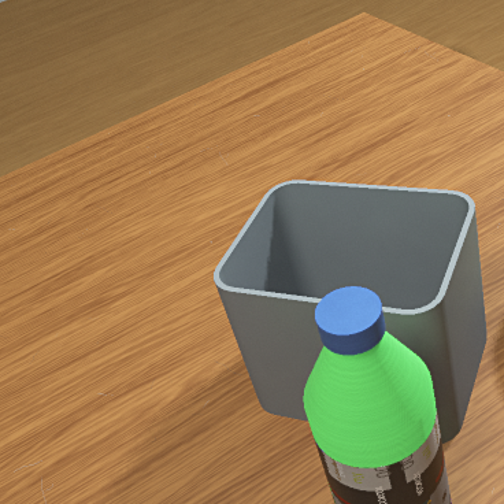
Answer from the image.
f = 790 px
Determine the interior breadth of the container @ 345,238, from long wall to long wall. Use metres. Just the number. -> 0.105
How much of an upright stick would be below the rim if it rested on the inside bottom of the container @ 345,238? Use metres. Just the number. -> 0.113
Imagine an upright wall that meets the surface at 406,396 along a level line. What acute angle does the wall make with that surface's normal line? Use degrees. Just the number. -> 63
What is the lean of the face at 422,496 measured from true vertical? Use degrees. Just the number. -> 0
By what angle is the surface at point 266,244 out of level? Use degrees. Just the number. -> 90
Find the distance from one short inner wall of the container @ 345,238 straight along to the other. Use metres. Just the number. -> 0.138
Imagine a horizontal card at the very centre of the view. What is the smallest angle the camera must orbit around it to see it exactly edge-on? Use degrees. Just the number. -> 38
